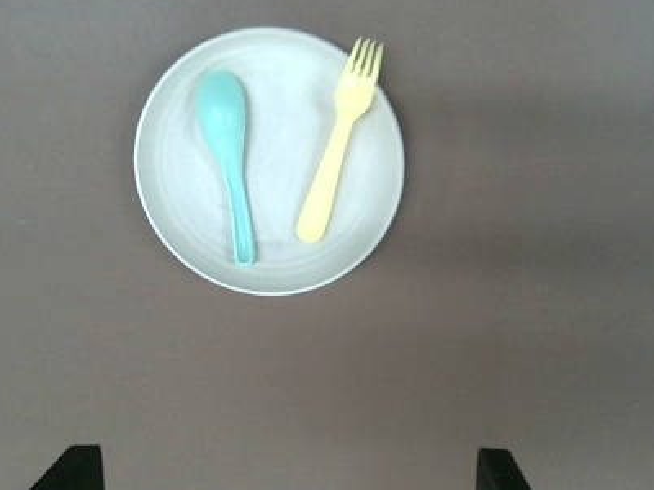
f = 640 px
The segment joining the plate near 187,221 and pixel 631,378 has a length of 40cm.
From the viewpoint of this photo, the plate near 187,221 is 49cm away.
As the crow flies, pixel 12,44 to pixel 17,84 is 3cm.
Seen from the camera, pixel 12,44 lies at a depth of 46cm.
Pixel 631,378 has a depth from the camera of 54cm.
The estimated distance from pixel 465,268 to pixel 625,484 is 26cm.
